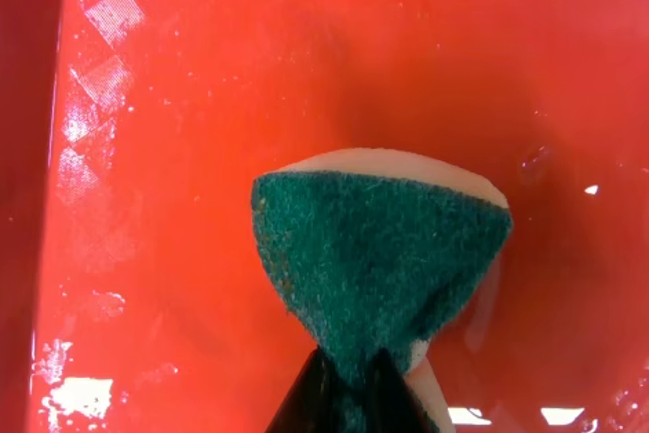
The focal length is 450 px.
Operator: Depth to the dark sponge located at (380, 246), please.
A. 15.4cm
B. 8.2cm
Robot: B.
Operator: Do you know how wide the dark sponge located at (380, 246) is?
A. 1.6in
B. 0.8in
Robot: A.
